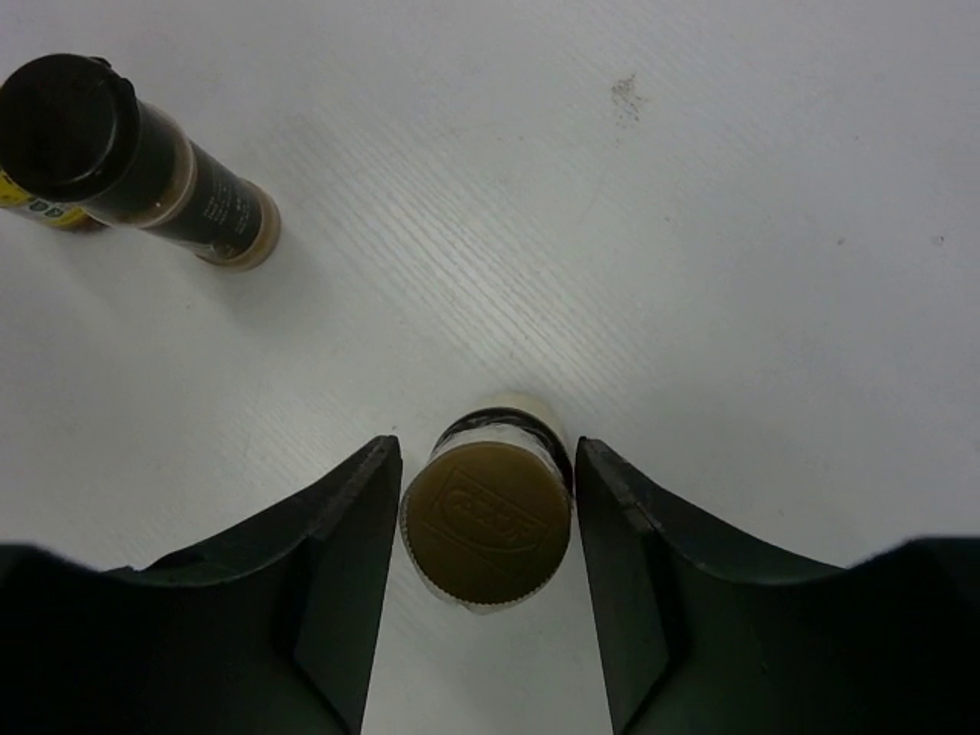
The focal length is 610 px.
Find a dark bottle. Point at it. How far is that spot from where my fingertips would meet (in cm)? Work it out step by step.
Where the fingertips would meet: at (484, 449), depth ~ 14.9 cm
Dark bottle: at (83, 144), depth ~ 15.8 cm
Forward = object depth - fingertip depth = 15.8 - 14.9 = 0.9 cm
Right of the fingertips ~ -10.6 cm
Down from the fingertips ~ -7.9 cm
Straight-line distance = sqrt(forward**2 + right**2 + down**2) = sqrt(0.9**2 + (-10.6)**2 + (-7.9)**2) = 13.3 cm
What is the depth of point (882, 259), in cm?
24.3
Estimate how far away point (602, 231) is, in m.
0.251
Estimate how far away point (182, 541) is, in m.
0.258
